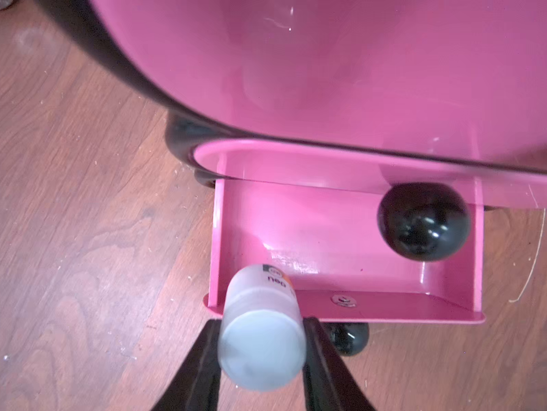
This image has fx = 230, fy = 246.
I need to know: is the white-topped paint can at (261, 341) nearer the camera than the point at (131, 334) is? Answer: Yes.
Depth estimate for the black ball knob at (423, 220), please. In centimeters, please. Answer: The black ball knob at (423, 220) sits about 8.2 cm away.
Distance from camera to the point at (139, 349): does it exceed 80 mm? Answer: Yes.
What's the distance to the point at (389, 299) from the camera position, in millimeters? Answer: Roughly 172 mm.
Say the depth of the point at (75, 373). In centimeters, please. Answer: 15.4 cm from the camera.
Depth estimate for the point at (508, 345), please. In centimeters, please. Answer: The point at (508, 345) sits about 20.6 cm away.
